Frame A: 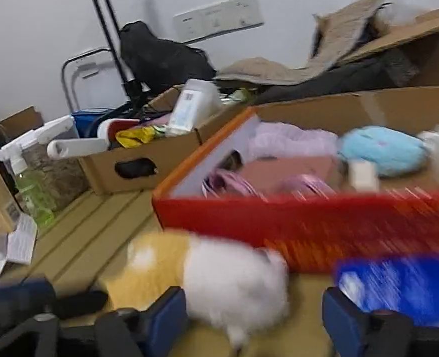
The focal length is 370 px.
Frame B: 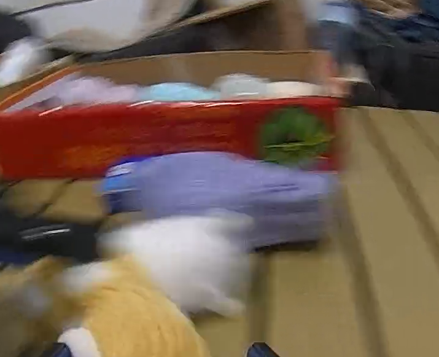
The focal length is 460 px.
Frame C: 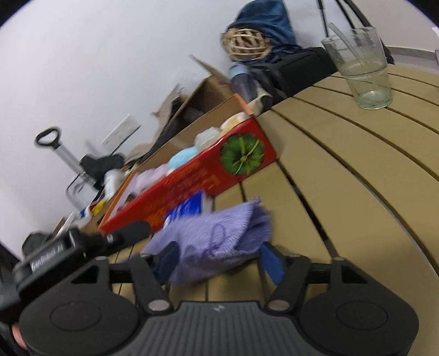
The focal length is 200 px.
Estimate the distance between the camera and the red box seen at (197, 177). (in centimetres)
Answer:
26.9
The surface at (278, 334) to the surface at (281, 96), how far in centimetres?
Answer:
48.6
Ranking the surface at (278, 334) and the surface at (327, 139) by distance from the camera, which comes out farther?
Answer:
surface at (327, 139)
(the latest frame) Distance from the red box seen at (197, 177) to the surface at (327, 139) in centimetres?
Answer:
17.6
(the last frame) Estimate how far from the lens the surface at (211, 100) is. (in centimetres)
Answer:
57.4
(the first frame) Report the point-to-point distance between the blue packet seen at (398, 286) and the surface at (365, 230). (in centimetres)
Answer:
4.1
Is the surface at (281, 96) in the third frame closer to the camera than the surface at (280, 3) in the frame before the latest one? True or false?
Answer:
True.
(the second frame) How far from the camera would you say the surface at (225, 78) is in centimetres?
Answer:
47.7
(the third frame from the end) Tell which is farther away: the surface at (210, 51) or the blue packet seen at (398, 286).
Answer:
surface at (210, 51)
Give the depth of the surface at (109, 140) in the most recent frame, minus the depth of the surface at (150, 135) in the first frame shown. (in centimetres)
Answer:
51.0
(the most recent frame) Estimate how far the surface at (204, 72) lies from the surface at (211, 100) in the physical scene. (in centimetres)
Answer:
38.9
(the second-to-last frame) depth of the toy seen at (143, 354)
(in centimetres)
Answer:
14.4
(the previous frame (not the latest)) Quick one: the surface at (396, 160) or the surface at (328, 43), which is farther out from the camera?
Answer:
surface at (328, 43)
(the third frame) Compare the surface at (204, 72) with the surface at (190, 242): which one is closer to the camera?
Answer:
surface at (190, 242)
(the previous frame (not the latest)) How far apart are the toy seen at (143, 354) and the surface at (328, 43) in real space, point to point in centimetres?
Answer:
64.1
